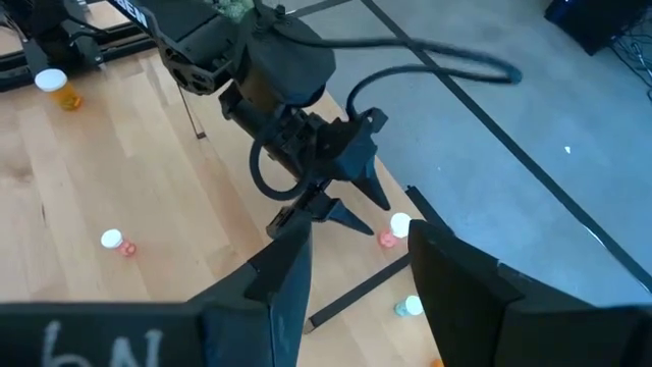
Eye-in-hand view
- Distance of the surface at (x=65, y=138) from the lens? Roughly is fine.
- roughly 603mm
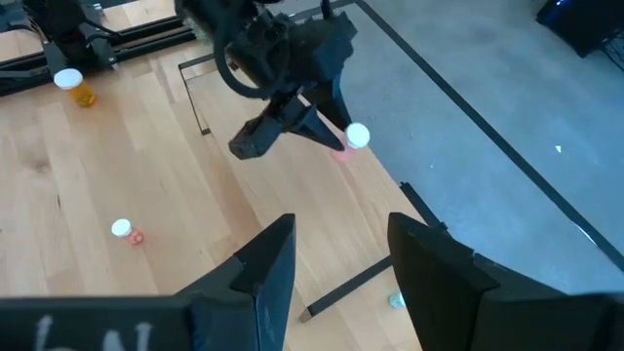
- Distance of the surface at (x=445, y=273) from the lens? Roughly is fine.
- roughly 67mm
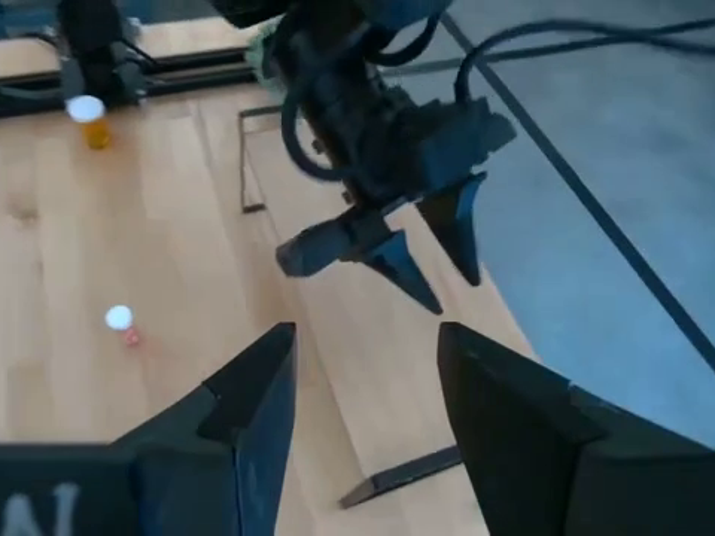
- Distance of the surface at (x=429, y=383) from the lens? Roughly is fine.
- roughly 436mm
